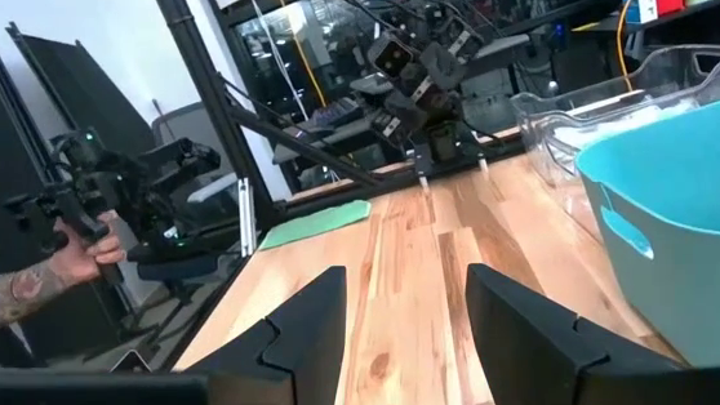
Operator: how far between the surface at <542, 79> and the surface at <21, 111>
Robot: about 3.73 meters
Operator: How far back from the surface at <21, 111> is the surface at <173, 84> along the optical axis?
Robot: about 0.99 meters
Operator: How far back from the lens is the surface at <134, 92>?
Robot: about 2.50 meters
